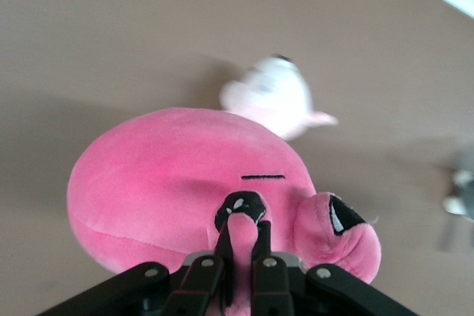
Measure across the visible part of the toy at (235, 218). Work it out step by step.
Real size ≈ 17.5 cm
Opposite edges: (83, 154), (373, 277)
Apparent size = sqrt((373 - 83)^2 + (277 - 154)^2) = 315 px
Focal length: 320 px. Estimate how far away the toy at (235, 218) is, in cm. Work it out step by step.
Depth = focal length * real size / apparent size = 320 * 17.5 / 315 = 17.8 cm
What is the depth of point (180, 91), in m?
0.499
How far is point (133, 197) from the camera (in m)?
0.174
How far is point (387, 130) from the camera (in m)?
0.670
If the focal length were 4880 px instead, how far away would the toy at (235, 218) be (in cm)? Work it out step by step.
Depth = focal length * real size / apparent size = 4880 * 17.5 / 315 = 271.1 cm
